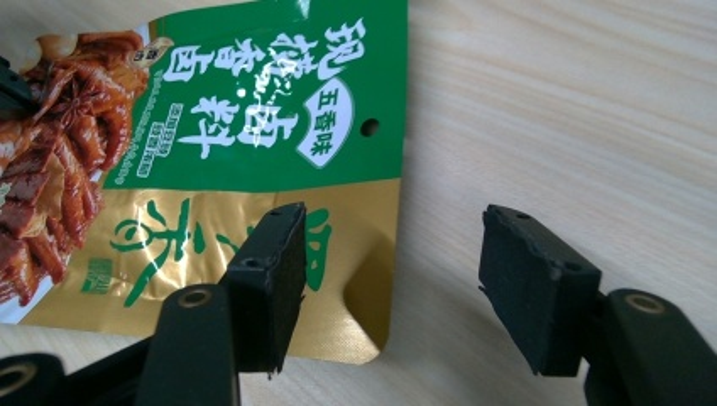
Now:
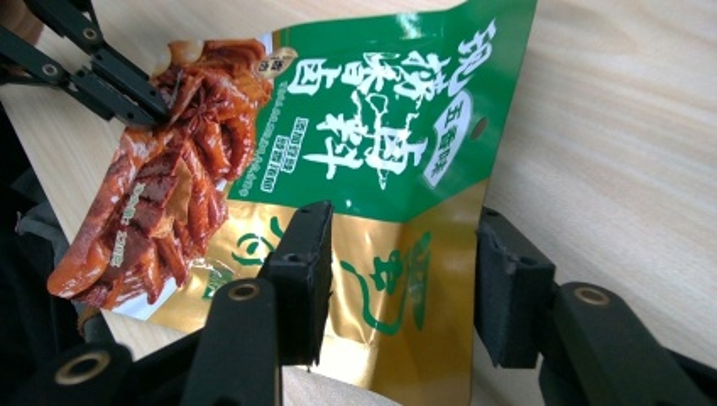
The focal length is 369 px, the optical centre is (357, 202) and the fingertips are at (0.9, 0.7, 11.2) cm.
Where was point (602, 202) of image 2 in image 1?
[446, 157]
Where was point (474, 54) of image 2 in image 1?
[343, 46]
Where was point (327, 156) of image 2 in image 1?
[200, 137]
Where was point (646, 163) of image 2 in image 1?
[479, 121]
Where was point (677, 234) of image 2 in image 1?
[503, 178]
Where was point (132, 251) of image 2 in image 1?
[1, 255]
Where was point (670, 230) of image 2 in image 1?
[498, 176]
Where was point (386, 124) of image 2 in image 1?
[256, 102]
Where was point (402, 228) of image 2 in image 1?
[274, 197]
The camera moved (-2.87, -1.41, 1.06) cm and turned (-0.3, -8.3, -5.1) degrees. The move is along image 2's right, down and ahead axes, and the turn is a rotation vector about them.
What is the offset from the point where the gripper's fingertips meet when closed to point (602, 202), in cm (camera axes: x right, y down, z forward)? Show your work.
In image 1: (446, 157)
Lens distortion: small
With the camera's turn undone = (446, 157) rotated by (0.3, 8.3, 5.1) degrees = (509, 164)
Disparity in x = 509 - 602 = -93 px
Pixels from centre = 509 - 357 = 152 px
Depth = (focal length × move right - pixels from centre × move ahead) / disparity = (369 × (-2.87) - 152 × 1.06) / (-93) = (-1059.03 - 161.12) / (-93) = -1220.15 / (-93) = 13.1 cm
Right of the camera = (x - centre x) × depth / focal length = (602 - 357) × 13.1 / 369 = 8.7 cm
Down from the camera = (y - centre y) × depth / focal length = (202 - 202) × 13.1 / 369 = 0.0 cm
From the fingertips = (right, down, depth) - fingertips = (8.7, 0.0, 13.1) - (0.9, 0.7, 11.2) = (7.8, -0.7, 1.9) cm
Would closing now pinch that exact spot? no
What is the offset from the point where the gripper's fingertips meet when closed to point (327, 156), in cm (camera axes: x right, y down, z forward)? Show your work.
In image 1: (200, 137)
Lens distortion: small
With the camera's turn undone = (200, 137) rotated by (0.3, 8.3, 5.1) degrees = (266, 127)
Disparity in x = 266 - 327 = -61 px
Pixels from centre = 266 - 357 = -91 px
Depth = (focal length × move right - pixels from centre × move ahead) / disparity = (369 × (-2.87) - (-91) × 1.06) / (-61) = (-1059.03 - (-96.46)) / (-61) = -962.57 / (-61) = 15.8 cm
Right of the camera = (x - centre x) × depth / focal length = (327 - 357) × 15.8 / 369 = -1.3 cm
Down from the camera = (y - centre y) × depth / focal length = (156 - 202) × 15.8 / 369 = -2.0 cm
From the fingertips = (right, down, depth) - fingertips = (-1.3, -2.0, 15.8) - (0.9, 0.7, 11.2) = (-2.2, -2.7, 4.6) cm
Would closing now pinch that exact spot? no
